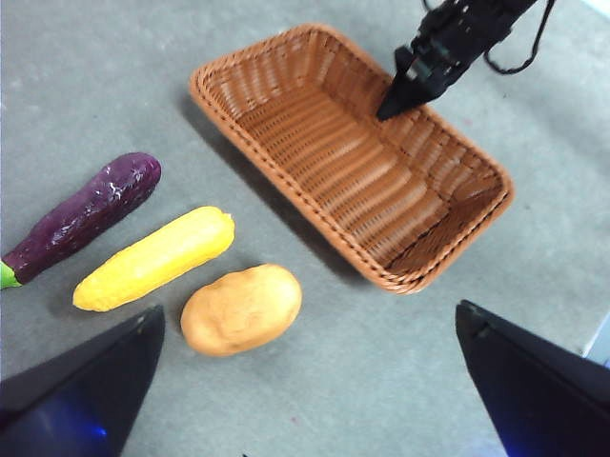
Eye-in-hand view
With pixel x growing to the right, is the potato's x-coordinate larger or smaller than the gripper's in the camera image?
smaller
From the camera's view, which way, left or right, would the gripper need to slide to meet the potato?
left
